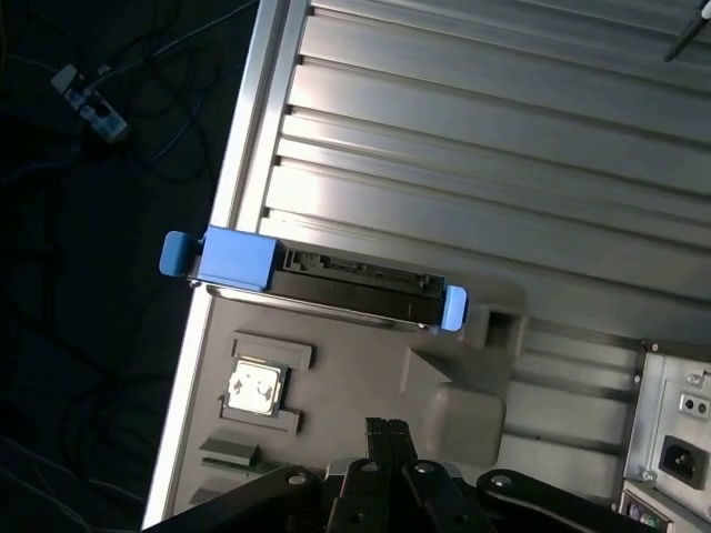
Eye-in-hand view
### Q: distance between the ribbed aluminium tabletop at (500, 133) and the surface at (167, 485)? Tell me briefly.
Straight line: 35.7 cm.

### Q: distance between the surface at (709, 235) and the small square silver processor chip at (252, 386)? Tell me briefly.
Straight line: 35.6 cm.

### Q: distance between the grey moulded fixture plate at (367, 366) and the surface at (389, 353)? Tell me briefly.
Straight line: 1.9 cm.

### Q: distance between the surface at (219, 64) and the surface at (528, 430)? Tell me briefly.
Straight line: 117.6 cm.

### Q: distance between the surface at (541, 244) and the surface at (542, 370)? Tell me briefly.
Straight line: 9.3 cm.

